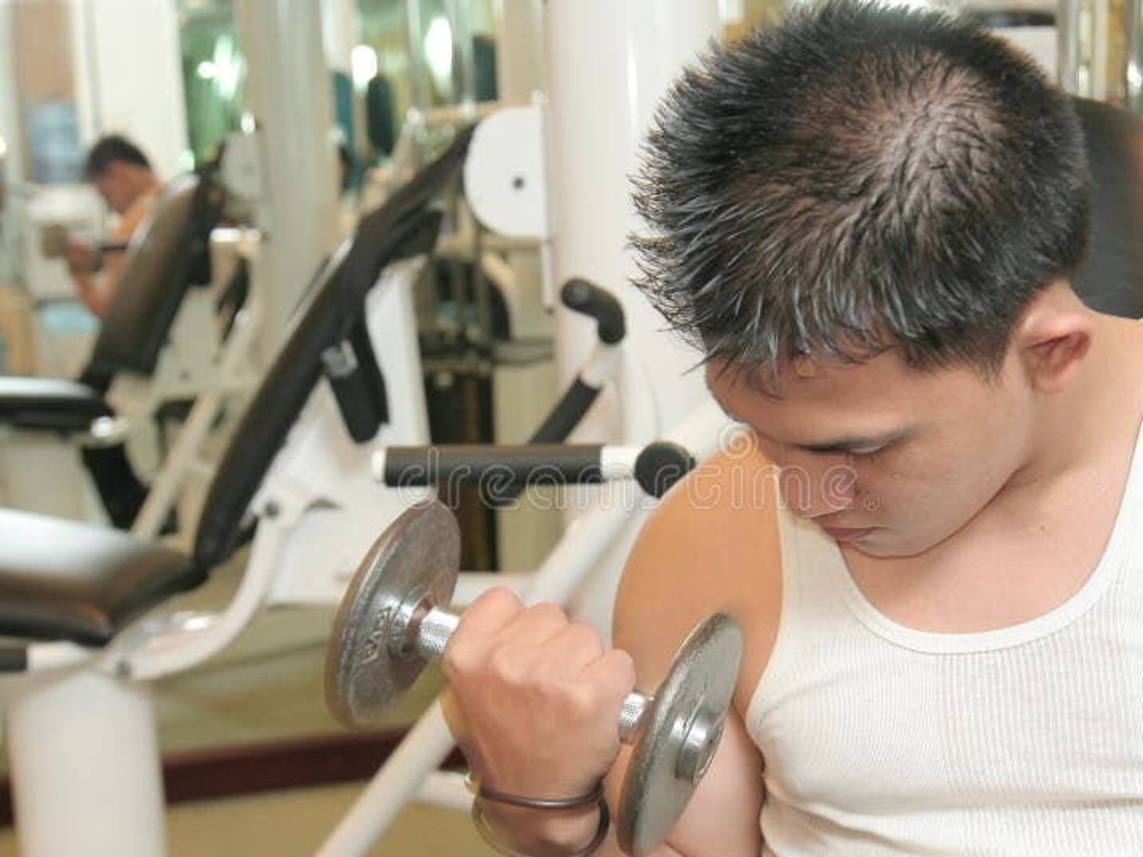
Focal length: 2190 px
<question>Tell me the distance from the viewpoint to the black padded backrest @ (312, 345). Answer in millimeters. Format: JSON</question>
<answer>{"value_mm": 2403}</answer>
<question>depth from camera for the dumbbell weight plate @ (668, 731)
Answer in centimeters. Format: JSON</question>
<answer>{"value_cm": 134.4}</answer>
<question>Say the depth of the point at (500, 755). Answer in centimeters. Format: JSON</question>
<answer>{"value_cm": 143.5}</answer>
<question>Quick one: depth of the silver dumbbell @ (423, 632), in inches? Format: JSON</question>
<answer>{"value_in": 58.9}</answer>
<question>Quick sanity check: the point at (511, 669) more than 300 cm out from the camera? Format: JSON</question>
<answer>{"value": false}</answer>
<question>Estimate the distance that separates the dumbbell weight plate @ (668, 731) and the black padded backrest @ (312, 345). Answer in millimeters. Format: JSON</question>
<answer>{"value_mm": 1162}</answer>
